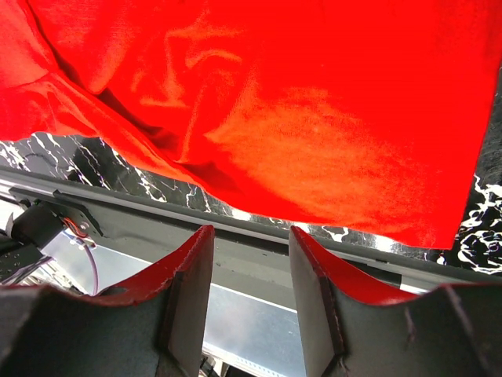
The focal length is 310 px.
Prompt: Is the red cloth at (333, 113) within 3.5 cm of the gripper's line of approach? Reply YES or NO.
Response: NO

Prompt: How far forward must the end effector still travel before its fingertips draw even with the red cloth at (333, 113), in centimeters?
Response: about 8 cm

